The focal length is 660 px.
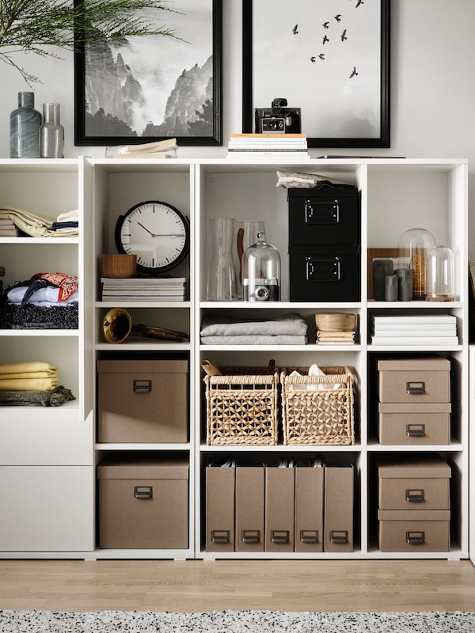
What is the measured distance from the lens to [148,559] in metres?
2.66

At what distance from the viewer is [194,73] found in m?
2.92

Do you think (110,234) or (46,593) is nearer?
(46,593)

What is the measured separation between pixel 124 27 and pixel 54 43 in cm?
31

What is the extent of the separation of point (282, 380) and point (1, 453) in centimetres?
117

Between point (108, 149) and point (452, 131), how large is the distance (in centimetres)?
151

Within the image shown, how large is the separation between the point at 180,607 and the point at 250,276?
1.28 meters

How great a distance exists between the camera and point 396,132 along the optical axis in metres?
2.93

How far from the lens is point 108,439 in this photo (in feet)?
8.78

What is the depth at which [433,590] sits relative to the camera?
94.1 inches

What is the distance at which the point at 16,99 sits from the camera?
294 cm

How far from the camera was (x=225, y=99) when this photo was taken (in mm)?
2934

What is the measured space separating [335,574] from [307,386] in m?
0.73

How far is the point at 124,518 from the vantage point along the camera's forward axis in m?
2.68

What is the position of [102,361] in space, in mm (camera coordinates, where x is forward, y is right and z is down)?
(2674, -549, 182)

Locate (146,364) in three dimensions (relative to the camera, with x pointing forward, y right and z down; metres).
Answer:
(2.66, -0.37, 0.19)

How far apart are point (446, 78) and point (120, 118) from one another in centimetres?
146

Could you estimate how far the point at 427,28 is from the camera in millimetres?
2908

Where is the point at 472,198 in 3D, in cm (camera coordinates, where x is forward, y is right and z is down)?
(293, 105, -53)

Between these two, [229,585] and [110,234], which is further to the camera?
[110,234]
